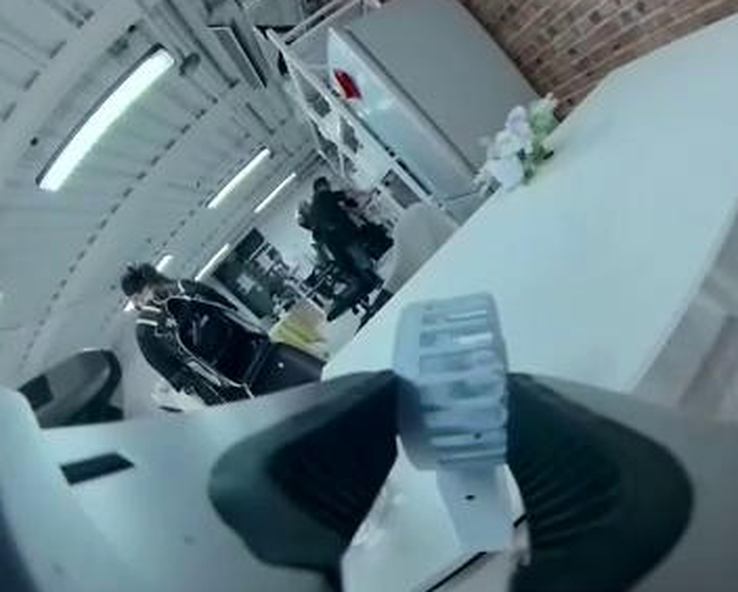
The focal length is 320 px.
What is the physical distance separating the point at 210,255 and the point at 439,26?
4.492 metres

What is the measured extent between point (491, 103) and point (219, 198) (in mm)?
4288

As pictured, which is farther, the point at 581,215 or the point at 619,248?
the point at 581,215

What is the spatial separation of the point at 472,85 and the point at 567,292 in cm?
112.2

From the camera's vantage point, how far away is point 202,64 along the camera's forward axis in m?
2.432

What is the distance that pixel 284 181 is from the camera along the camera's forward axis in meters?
4.424

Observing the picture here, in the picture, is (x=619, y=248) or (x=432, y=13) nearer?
(x=619, y=248)

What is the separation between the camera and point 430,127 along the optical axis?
1.065m

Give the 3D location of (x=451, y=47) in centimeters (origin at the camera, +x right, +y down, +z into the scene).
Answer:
(29.0, -99.3, 99.1)

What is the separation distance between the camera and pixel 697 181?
8.36 inches

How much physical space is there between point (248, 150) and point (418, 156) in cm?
380.5

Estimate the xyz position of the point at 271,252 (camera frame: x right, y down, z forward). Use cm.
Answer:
(-138.6, -57.0, 455.3)

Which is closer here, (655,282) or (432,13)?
(655,282)

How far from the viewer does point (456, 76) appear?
1.021 meters

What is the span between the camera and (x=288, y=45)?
1.452 m

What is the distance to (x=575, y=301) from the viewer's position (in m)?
0.294

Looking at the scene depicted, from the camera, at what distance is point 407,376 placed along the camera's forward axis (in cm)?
10.8

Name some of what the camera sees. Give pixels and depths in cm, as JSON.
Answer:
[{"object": "fan", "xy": [453, 381], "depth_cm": 10.3}]
